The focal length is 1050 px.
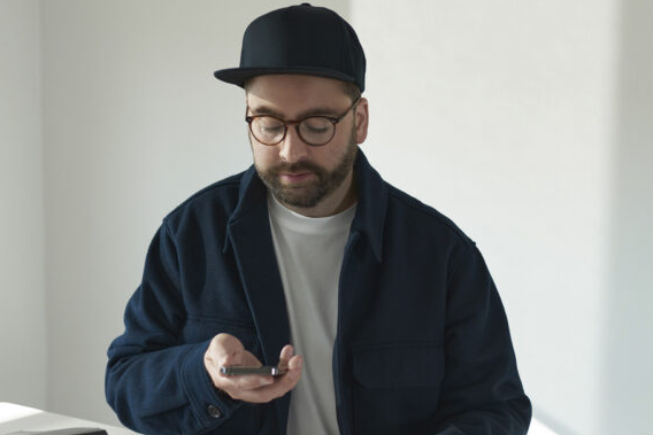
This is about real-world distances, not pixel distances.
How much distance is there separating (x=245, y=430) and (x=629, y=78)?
1649 mm

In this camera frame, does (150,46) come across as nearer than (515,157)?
No

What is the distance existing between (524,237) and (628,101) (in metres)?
0.53

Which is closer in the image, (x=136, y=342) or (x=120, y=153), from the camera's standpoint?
(x=136, y=342)

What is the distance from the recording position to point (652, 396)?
3.06 meters

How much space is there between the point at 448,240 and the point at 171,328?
615 mm

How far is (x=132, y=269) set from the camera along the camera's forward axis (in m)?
4.15

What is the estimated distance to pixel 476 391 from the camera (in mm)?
2146

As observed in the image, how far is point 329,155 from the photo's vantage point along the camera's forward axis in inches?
84.3

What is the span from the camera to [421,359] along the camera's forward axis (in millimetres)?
2125

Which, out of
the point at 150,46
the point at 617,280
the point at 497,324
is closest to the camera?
the point at 497,324

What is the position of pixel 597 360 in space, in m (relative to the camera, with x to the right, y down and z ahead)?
(0.83, 0.44, 3.15)

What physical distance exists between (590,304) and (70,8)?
7.61 ft

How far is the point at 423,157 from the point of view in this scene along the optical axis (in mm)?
3449

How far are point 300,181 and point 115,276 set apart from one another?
2.20m

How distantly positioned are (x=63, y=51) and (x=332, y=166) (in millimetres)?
2400

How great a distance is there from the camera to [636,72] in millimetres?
3058

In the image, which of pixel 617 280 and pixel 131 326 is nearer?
pixel 131 326

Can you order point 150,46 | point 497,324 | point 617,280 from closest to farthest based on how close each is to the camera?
point 497,324, point 617,280, point 150,46

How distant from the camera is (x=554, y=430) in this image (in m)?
3.25

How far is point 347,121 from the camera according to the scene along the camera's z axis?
85.7 inches

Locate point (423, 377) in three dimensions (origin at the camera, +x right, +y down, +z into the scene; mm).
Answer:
(196, 324, 2118)

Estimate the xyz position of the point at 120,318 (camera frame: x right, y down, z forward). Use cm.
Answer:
(-79, 39, 417)
